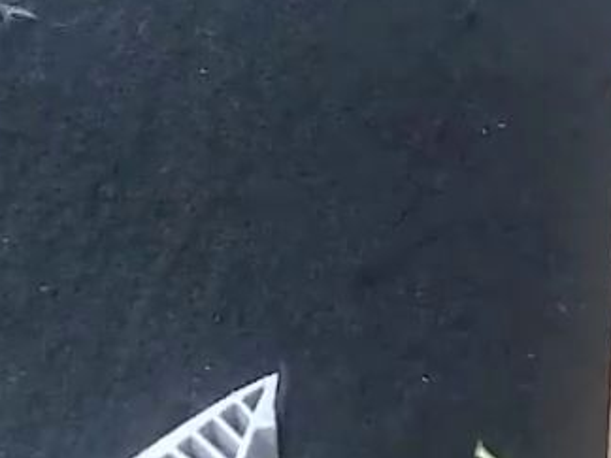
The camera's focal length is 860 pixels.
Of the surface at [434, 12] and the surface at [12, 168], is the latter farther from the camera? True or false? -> false
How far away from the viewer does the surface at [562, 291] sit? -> about 8.7 in
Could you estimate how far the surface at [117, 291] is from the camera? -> about 8.6 in
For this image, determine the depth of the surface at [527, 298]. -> about 8.6 in
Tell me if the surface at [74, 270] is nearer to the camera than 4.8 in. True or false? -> false
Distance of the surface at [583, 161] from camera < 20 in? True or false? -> true
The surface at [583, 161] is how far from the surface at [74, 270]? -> about 5.7 in
